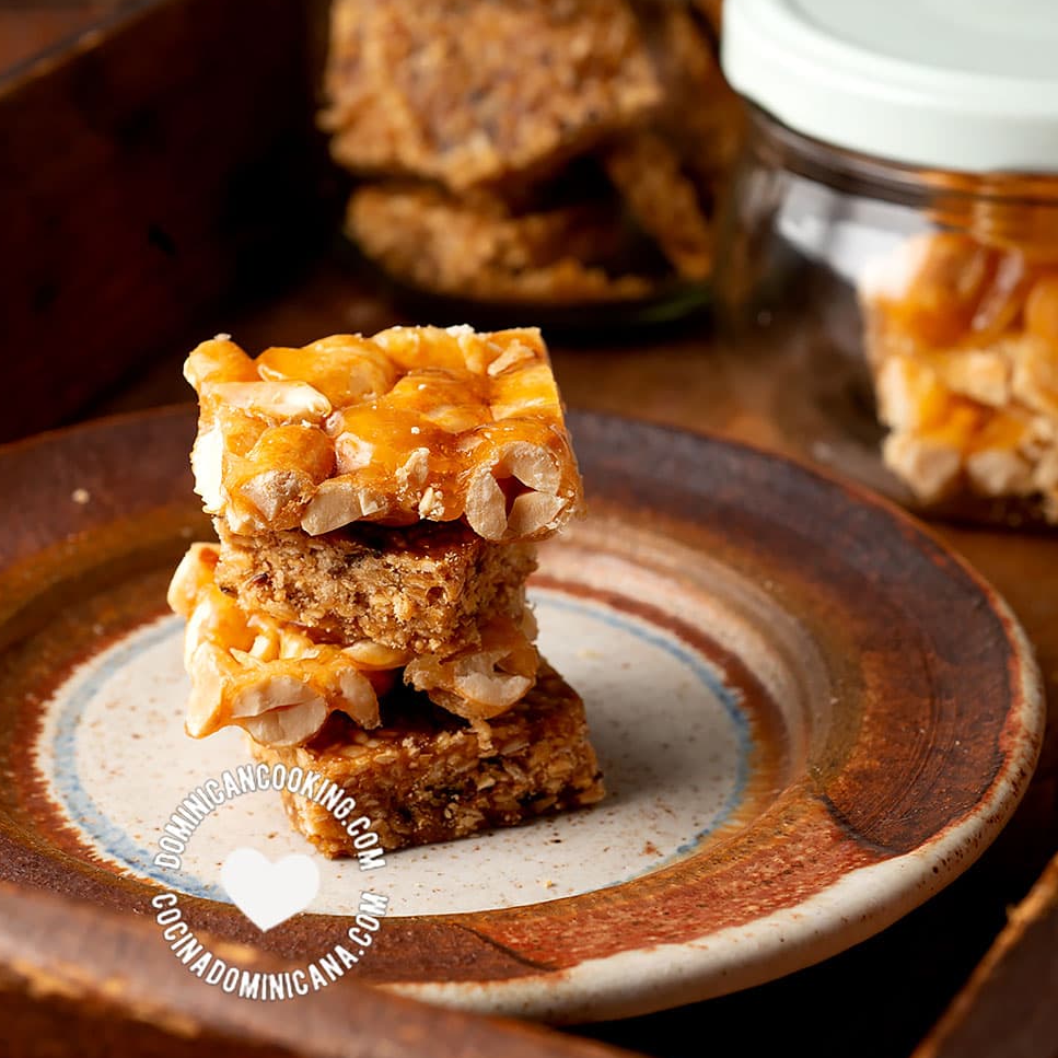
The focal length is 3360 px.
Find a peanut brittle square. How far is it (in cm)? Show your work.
Pixel: (386, 432)
Endpoints: (201, 428), (568, 436)
Size in pixels = √((568 − 201)² + (436 − 428)²) = 367 px
Real size ≈ 4.4 cm
Distance = focal length × real size ÷ size in pixels = 3360 × 4.4 ÷ 367 = 40.3 cm
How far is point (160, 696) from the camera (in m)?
0.45
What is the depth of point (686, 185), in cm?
56.5
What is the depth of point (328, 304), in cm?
59.1
